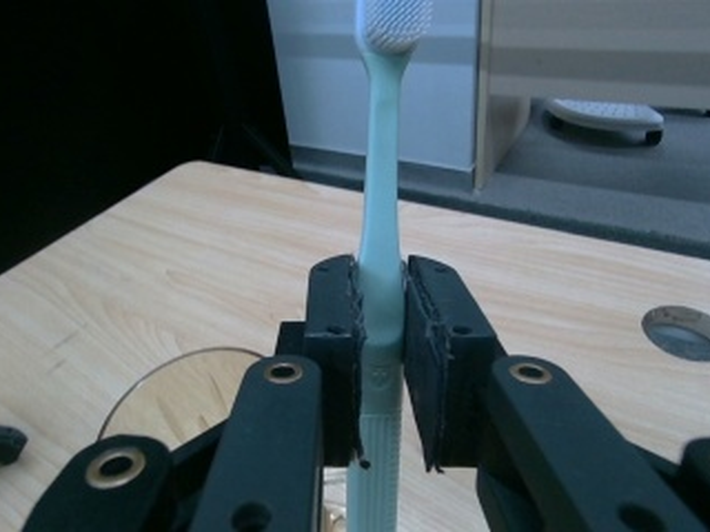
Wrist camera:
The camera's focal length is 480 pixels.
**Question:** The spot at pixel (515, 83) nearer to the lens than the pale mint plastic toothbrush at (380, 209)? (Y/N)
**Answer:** N

